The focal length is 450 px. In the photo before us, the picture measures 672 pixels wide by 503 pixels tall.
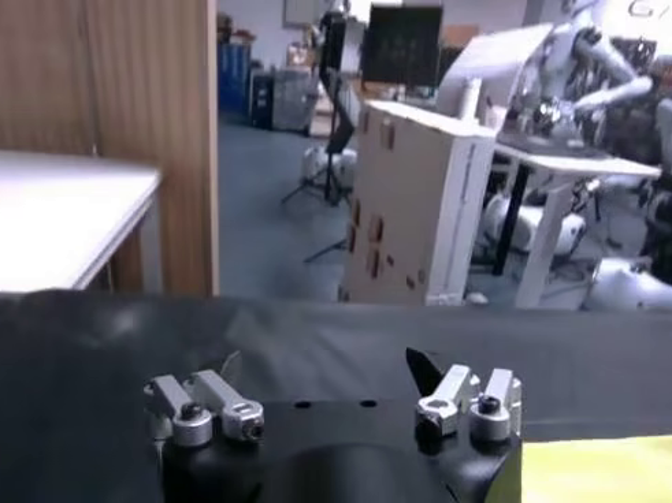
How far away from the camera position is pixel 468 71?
101.52 inches

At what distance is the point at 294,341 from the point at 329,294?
1725 millimetres

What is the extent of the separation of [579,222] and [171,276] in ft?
8.24

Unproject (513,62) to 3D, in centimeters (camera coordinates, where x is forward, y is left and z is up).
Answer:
(218.0, -83.9, 89.7)

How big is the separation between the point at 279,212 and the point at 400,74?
1.36 metres

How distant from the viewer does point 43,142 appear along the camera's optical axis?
1.05 m

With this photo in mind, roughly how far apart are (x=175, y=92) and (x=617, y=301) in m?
1.93

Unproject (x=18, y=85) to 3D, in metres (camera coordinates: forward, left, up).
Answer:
(0.994, 0.738, 0.386)

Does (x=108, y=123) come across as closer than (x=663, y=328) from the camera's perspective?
No

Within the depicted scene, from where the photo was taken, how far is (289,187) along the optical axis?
3.61 meters

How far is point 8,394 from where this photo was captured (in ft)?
0.96

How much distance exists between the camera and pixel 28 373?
1.024 feet

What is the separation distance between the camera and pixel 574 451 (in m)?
0.31

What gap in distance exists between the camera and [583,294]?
7.546 feet

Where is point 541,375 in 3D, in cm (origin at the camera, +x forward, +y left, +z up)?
(38.1, -16.9, -10.2)

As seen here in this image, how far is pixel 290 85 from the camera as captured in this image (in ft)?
17.60

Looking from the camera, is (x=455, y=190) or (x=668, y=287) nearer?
(x=455, y=190)

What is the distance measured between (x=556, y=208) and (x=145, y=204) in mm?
1191

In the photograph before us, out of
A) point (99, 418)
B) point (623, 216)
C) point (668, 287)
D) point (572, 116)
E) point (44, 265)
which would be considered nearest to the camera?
point (99, 418)

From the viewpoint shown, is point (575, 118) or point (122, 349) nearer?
point (122, 349)

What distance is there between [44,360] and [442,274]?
3.214 feet

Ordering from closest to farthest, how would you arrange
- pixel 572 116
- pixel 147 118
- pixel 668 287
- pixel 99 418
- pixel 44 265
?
pixel 99 418 → pixel 44 265 → pixel 147 118 → pixel 668 287 → pixel 572 116

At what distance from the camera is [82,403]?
29.4 cm
